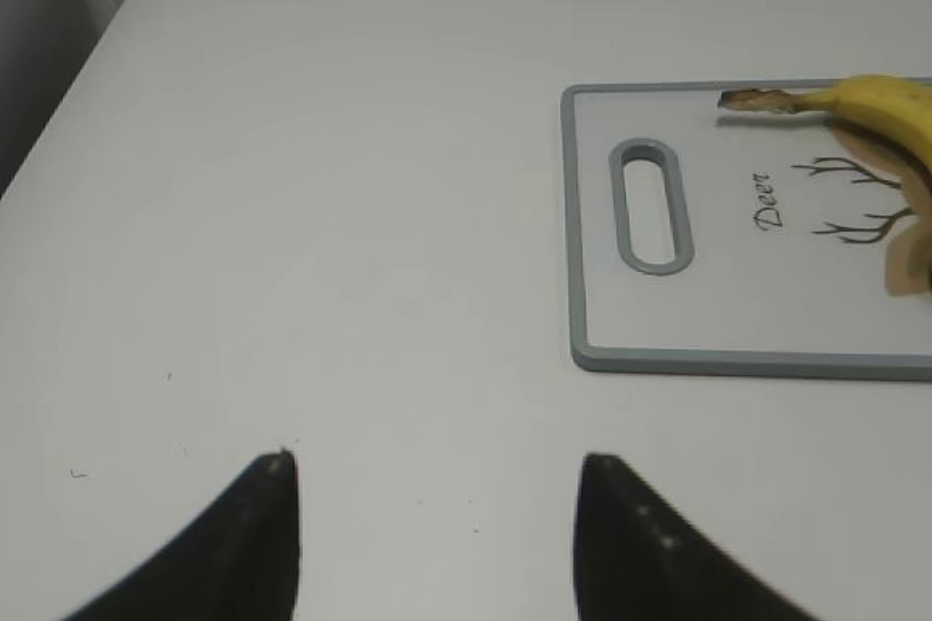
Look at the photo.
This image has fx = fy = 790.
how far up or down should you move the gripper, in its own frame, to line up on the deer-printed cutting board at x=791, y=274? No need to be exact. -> 6cm down.
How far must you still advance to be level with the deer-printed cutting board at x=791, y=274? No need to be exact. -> ~30cm.
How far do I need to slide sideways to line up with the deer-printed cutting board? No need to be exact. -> 19cm to the right.
